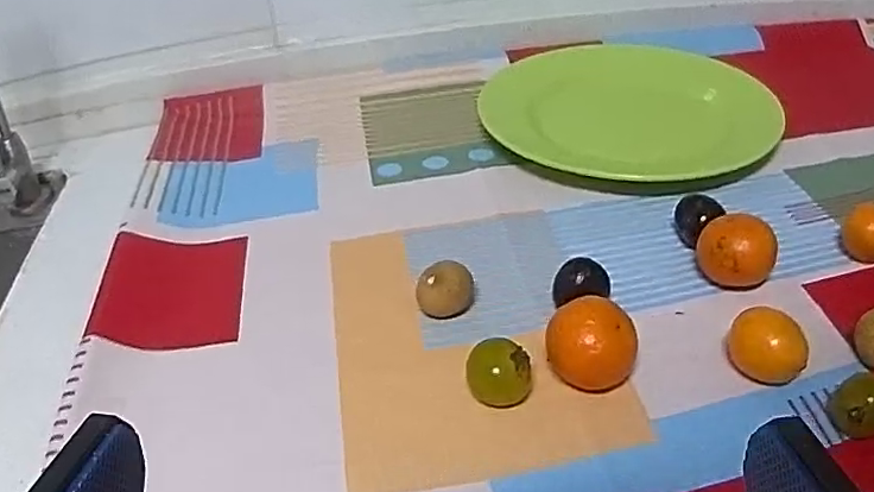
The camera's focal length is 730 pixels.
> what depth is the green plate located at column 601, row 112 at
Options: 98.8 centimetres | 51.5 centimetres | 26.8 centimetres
51.5 centimetres
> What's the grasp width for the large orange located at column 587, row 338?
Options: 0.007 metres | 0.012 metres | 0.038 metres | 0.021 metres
0.038 metres
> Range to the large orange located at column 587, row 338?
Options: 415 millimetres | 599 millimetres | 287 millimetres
287 millimetres
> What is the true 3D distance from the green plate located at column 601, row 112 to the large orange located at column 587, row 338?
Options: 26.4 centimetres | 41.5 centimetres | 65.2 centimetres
26.4 centimetres
